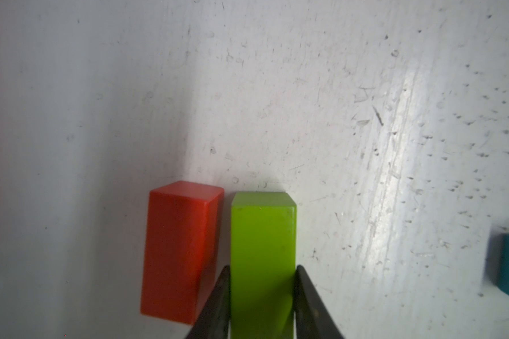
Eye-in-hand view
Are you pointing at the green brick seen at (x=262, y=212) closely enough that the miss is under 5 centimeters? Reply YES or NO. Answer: YES
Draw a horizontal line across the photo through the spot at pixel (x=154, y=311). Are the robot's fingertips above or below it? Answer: above
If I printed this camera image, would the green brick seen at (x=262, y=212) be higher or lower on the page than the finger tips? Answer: higher
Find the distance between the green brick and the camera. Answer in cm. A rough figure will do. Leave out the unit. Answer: 8
